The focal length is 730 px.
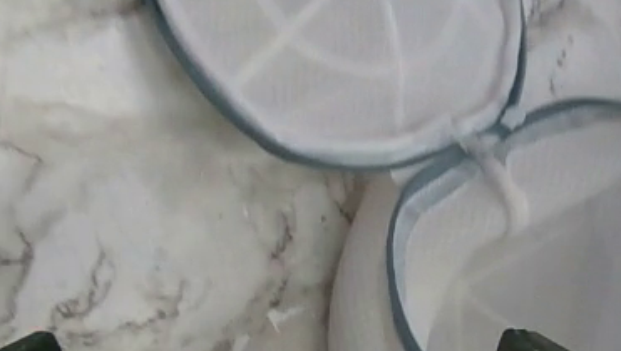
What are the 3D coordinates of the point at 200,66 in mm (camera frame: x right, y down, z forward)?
(-36, -35, 244)

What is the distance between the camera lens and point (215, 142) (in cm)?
26.8

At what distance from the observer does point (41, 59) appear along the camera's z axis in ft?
0.745

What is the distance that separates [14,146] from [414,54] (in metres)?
0.146

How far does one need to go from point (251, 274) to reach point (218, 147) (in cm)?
5.0

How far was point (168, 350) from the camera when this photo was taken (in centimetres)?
24.9

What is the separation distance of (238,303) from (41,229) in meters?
0.080

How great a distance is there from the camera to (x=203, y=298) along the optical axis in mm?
260

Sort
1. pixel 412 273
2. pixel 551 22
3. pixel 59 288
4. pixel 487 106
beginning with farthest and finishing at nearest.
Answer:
pixel 551 22, pixel 487 106, pixel 412 273, pixel 59 288

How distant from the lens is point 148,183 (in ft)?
0.815

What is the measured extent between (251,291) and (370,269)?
0.050 metres

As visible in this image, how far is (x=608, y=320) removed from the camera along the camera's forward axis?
29.9 centimetres

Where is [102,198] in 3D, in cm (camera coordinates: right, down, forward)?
(-6.8, 0.8, 23.7)

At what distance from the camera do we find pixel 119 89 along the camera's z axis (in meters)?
0.244

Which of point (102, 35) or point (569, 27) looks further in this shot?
point (569, 27)

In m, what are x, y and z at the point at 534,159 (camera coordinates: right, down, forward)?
(0.085, -0.006, 0.279)

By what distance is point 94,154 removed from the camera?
0.775 feet

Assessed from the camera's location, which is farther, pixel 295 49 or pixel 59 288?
pixel 295 49

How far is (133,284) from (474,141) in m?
0.135

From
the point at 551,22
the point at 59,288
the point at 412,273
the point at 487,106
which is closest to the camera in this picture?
the point at 59,288

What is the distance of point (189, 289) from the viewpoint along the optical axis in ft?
0.841

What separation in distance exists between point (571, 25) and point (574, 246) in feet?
0.622

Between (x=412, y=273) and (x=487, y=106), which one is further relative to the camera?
(x=487, y=106)
